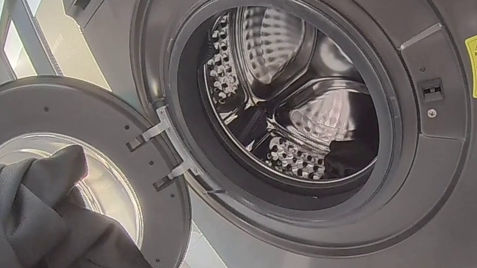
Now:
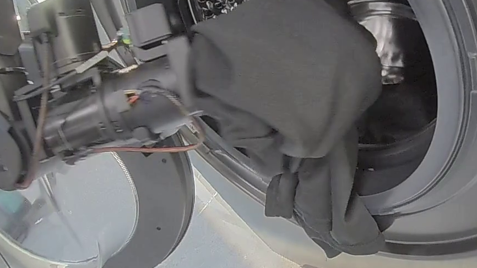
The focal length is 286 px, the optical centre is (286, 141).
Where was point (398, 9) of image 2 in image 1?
[351, 84]
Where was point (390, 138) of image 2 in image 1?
[352, 171]
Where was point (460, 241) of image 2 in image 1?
[408, 227]
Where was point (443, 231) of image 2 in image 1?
[395, 221]
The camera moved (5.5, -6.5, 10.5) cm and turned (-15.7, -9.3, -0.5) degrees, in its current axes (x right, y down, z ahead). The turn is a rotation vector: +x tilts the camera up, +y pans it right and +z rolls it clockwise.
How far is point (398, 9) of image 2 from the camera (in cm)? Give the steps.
In image 1: (351, 84)
Lens distortion: too large to triangulate
Estimated depth ≈ 37.7 cm
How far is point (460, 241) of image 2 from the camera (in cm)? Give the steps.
In image 1: (408, 227)
Lens distortion: too large to triangulate
Estimated depth ≈ 20.8 cm
